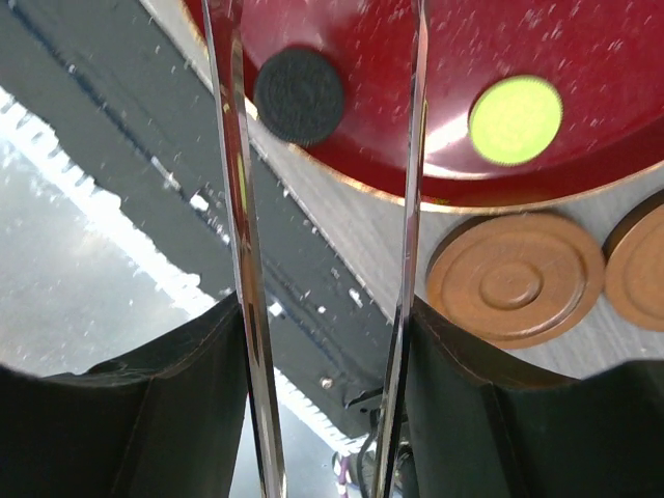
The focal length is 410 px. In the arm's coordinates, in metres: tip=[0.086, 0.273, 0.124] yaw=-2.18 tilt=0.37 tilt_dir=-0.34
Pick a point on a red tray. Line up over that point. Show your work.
Red tray: pixel (596, 49)
Spot straight below the gripper: (348, 186)
Error right in the image ≈ 0.117 m
Error up in the image ≈ 0.078 m
Image right, in the arm's axes = (cos(yaw), sin(yaw)) = (cos(-2.18), sin(-2.18)) = (-0.572, -0.820)
Image up, in the arm's axes = (-sin(yaw), cos(yaw)) = (0.820, -0.572)
Move = error right × image right + error up × image up = 0.117 × (-0.572, -0.820) + 0.078 × (0.820, -0.572) = (-0.003, -0.141) m
Goal = tip + move = (0.086, 0.273) + (-0.003, -0.141) = (0.083, 0.132) m
Length of the move = √((-0.003)² + (-0.141)²) = 0.141 m
Lined up already (within 0.02 m)? 0.141 ≥ 0.02, so no
